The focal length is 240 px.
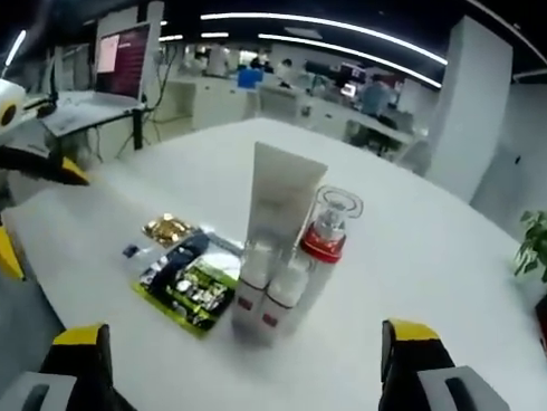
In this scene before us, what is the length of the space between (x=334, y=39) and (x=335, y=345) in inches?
213.21

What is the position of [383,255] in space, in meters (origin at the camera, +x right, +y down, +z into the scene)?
(0.211, 0.090, 0.411)

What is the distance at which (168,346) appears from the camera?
0.20 meters

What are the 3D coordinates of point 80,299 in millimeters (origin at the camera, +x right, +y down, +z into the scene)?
(-235, 114, 203)

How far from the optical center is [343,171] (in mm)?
743

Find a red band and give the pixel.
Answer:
(322,248)

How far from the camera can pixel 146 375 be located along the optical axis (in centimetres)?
16.2

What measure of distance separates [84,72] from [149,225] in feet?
16.69

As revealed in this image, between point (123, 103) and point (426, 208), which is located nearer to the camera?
point (123, 103)

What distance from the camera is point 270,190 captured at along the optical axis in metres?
0.20

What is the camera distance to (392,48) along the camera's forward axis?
361.4cm

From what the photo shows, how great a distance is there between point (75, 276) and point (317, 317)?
13.04 inches

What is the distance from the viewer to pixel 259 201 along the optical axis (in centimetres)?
20.5

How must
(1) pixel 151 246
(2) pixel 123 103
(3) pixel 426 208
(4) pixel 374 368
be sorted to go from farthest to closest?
(3) pixel 426 208 > (2) pixel 123 103 > (1) pixel 151 246 > (4) pixel 374 368

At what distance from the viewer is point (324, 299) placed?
30.0 centimetres

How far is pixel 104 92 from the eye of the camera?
57.8 cm

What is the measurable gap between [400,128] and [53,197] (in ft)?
12.41

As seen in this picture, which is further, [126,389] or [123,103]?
[123,103]
